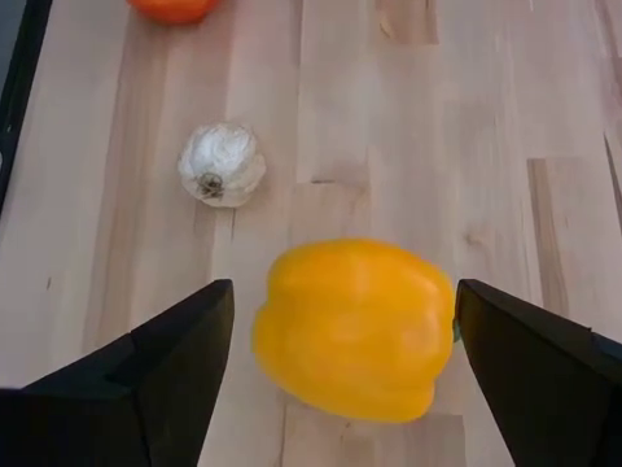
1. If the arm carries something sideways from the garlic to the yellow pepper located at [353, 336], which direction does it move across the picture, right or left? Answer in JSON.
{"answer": "right"}
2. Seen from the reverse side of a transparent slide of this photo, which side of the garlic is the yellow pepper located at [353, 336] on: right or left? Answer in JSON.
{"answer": "left"}
